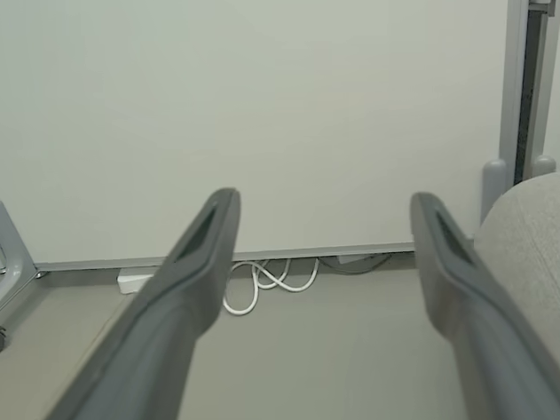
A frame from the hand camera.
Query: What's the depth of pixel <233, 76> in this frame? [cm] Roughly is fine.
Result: 71 cm
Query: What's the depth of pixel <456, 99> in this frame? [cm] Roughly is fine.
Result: 66 cm
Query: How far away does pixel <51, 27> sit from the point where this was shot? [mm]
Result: 712 mm
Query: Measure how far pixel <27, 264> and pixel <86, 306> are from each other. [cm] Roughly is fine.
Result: 16 cm
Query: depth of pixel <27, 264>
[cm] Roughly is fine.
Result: 98 cm
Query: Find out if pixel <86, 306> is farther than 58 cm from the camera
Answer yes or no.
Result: yes
